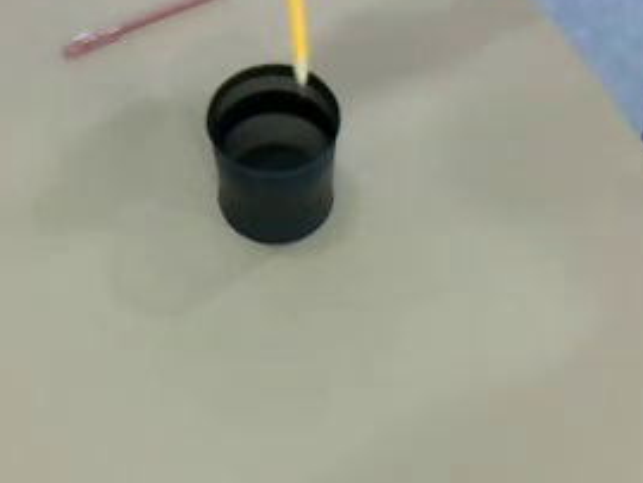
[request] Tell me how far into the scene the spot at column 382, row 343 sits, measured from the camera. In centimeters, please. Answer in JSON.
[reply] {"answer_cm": 57.0}
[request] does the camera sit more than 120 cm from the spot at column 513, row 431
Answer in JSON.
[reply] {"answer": false}
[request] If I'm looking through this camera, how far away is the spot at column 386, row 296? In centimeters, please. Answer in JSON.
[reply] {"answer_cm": 58.5}
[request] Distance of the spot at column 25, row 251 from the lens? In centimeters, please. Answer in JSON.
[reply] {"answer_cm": 59.0}
